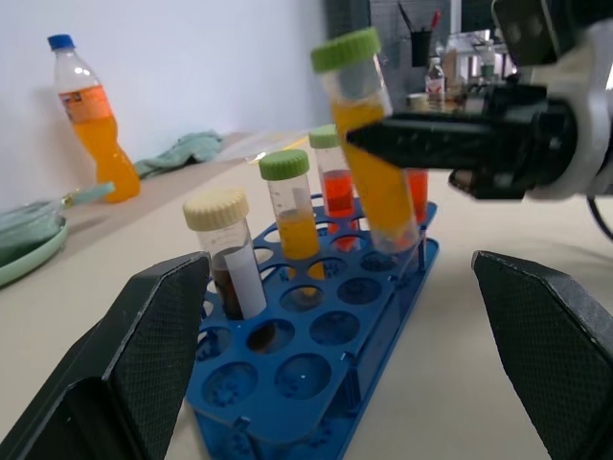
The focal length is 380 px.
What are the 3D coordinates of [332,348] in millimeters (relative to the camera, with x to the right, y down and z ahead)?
(12, 58, 187)

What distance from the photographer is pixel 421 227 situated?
0.286 meters

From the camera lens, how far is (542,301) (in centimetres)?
7.2

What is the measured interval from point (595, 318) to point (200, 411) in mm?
156

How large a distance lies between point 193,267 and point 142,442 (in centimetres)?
3.8

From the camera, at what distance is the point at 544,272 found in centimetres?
7.6

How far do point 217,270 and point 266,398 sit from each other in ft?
0.237

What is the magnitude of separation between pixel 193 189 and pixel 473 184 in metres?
0.501

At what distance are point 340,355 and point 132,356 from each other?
135 millimetres

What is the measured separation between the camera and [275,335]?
0.211 meters

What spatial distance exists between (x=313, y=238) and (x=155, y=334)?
20.5cm

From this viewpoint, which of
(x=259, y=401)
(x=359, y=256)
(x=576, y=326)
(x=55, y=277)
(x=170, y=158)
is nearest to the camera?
(x=576, y=326)

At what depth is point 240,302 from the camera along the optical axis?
0.215m

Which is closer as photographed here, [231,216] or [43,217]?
[231,216]

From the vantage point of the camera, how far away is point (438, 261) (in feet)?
1.057

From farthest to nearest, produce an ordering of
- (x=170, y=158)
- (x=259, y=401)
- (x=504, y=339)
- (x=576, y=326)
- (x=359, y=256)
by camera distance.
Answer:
(x=170, y=158), (x=359, y=256), (x=259, y=401), (x=504, y=339), (x=576, y=326)

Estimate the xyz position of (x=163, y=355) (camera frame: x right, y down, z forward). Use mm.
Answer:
(-28, 24, 72)

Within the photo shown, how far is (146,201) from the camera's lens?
60.1 cm

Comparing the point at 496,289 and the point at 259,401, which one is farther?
the point at 259,401

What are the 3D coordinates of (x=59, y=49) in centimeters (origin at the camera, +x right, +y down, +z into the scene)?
(-35.6, -26.1, 53.4)

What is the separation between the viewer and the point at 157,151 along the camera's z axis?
30.90 inches

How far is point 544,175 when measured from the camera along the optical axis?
19.1 centimetres

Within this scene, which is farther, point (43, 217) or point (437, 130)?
point (43, 217)
